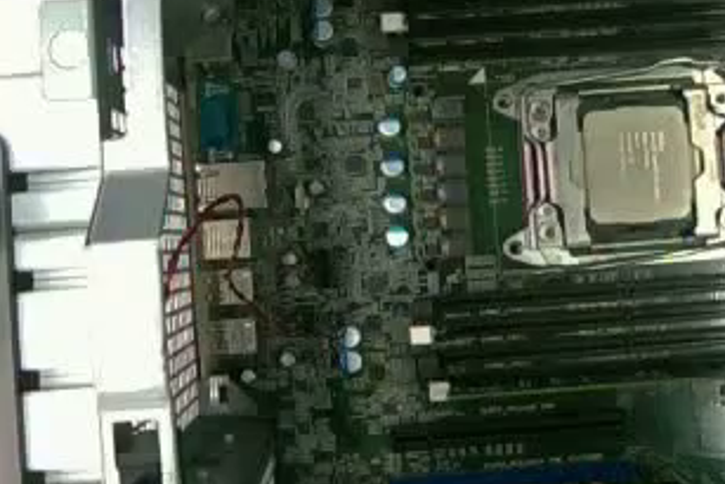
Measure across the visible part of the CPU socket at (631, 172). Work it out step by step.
Actual size ~ 7.2 cm
Opposite edges: (625, 72), (637, 261)
Size in the image = sqrt((637 - 625)**2 + (261 - 72)**2) = 189 px
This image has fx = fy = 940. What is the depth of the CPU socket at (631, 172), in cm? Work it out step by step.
Distance = focal length * actual size / size in the image = 940 * 7.2 / 189 = 35.8 cm
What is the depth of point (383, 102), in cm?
35.8
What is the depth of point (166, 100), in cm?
22.4
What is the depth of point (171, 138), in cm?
22.5
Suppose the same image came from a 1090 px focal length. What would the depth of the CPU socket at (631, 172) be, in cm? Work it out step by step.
Distance = focal length * actual size / size in the image = 1090 * 7.2 / 189 = 41.5 cm
